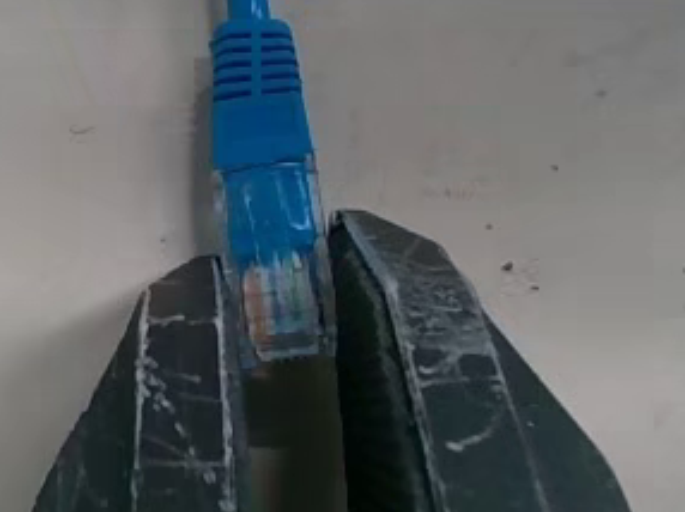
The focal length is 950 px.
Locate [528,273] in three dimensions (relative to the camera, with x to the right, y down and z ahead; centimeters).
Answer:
(1.9, 0.2, 10.3)

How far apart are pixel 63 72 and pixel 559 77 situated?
0.059m

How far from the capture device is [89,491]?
0.065 meters

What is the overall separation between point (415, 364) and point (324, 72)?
49 mm

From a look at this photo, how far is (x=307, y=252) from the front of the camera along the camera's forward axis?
97 millimetres

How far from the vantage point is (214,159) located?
0.332 feet

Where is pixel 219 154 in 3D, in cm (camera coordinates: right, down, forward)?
(-1.3, -1.1, 10.1)

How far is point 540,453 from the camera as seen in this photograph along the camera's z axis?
0.069 meters

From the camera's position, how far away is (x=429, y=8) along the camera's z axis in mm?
119

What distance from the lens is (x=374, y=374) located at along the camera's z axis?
79mm

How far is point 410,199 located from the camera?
0.345 ft

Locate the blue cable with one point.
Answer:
[255,125]

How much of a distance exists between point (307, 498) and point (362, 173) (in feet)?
0.120

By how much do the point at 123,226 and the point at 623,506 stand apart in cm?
5.6

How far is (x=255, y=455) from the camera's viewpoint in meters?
0.090
